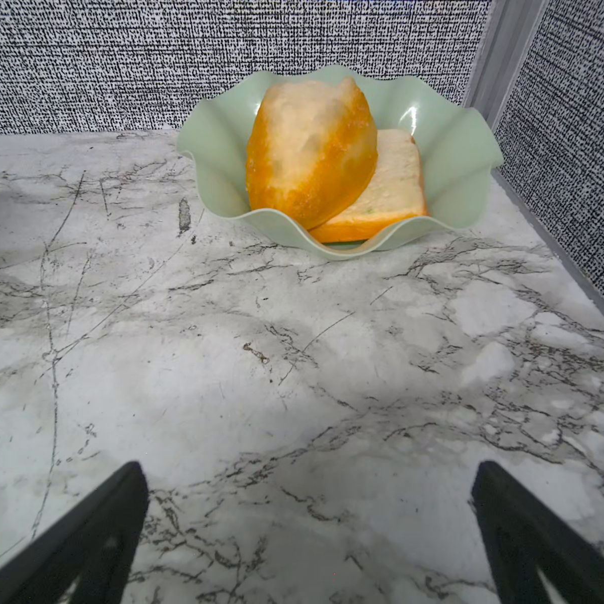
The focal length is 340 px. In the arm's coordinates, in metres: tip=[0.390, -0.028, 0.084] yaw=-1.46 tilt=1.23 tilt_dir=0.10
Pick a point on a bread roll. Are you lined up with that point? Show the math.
Bread roll: pixel (311, 151)
Where the gripper would land if it went straight down: (311, 540)
Error right in the image ≈ -0.002 m
Error up in the image ≈ 0.172 m
Image right, in the arm's axes = (cos(yaw), sin(yaw)) = (cos(-1.46), sin(-1.46)) = (0.111, -0.994)
Image up, in the arm's axes = (-sin(yaw), cos(yaw)) = (0.994, 0.111)
Move = error right · image right + error up · image up = -0.002 · (0.111, -0.994) + 0.172 · (0.994, 0.111) = (0.171, 0.021) m
Goal = tip + move = (0.390, -0.028) + (0.171, 0.021) = (0.561, -0.007) m
Length of the move = √(0.171² + 0.021²) = 0.172 m
Lined up (within 0.02 m)? 0.172 ≥ 0.02, so no
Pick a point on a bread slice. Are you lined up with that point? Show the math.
Bread slice: pixel (396, 182)
Where the gripper would land if it went straight down: (311, 540)
Error right in the image ≈ 0.055 m
Error up in the image ≈ 0.179 m
Image right, in the arm's axes = (cos(yaw), sin(yaw)) = (cos(-1.46), sin(-1.46)) = (0.111, -0.994)
Image up, in the arm's axes = (-sin(yaw), cos(yaw)) = (0.994, 0.111)
Move = error right · image right + error up · image up = 0.055 · (0.111, -0.994) + 0.179 · (0.994, 0.111) = (0.184, -0.035) m
Goal = tip + move = (0.390, -0.028) + (0.184, -0.035) = (0.574, -0.063) m
Length of the move = √(0.184² + (-0.035)²) = 0.187 m
Lined up (within 0.02 m)? 0.187 ≥ 0.02, so no
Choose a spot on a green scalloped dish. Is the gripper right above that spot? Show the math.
Green scalloped dish: pixel (207, 136)
Where the gripper would land if it went straight down: (311, 540)
Error right in the image ≈ -0.081 m
Error up in the image ≈ 0.228 m
Image right, in the arm's axes = (cos(yaw), sin(yaw)) = (cos(-1.46), sin(-1.46)) = (0.111, -0.994)
Image up, in the arm's axes = (-sin(yaw), cos(yaw)) = (0.994, 0.111)
Move = error right · image right + error up · image up = -0.081 · (0.111, -0.994) + 0.228 · (0.994, 0.111) = (0.218, 0.106) m
Goal = tip + move = (0.390, -0.028) + (0.218, 0.106) = (0.608, 0.078) m
Length of the move = √(0.218² + 0.106²) = 0.242 m
Lined up (within 0.02 m)? 0.242 ≥ 0.02, so no
